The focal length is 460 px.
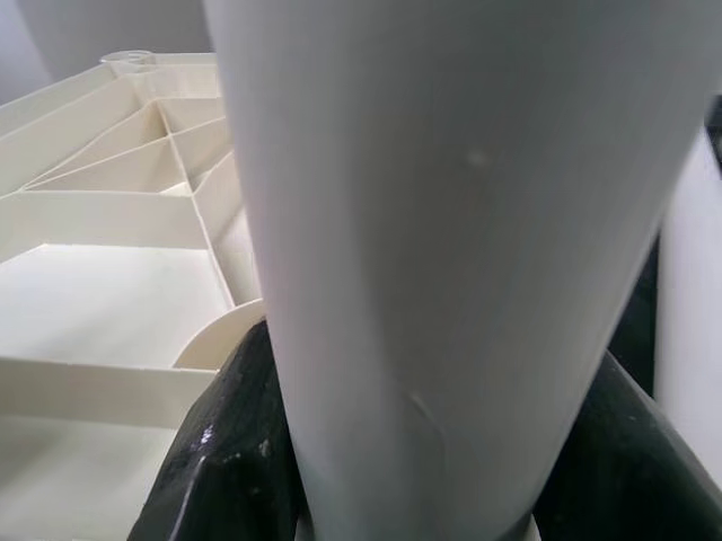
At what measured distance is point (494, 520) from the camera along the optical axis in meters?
0.058

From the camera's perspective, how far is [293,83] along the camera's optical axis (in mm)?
45

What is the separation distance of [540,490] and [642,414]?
1.7 cm

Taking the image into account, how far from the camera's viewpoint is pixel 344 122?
1.74 inches

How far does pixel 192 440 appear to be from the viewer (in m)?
0.057

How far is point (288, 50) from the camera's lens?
0.044 metres

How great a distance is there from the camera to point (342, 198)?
48 mm

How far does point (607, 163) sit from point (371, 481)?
0.146ft

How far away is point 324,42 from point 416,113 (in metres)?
0.011

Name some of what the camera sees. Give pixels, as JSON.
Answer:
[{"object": "leg", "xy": [440, 225]}]

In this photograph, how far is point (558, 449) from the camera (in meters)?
0.058

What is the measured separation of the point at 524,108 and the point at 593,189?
1.3 centimetres

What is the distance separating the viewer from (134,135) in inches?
12.73

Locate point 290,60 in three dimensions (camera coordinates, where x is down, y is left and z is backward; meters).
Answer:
(-0.020, 0.007, -0.044)

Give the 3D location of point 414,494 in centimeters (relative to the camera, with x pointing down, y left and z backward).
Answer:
(2.8, -0.7, -5.4)
